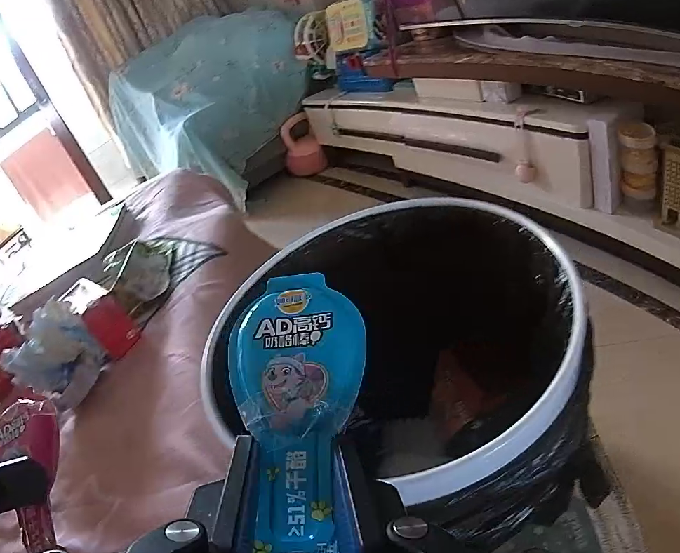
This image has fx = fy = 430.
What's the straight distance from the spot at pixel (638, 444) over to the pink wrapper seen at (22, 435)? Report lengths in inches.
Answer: 29 inches
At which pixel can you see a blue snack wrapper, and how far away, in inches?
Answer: (290, 376), 5 inches
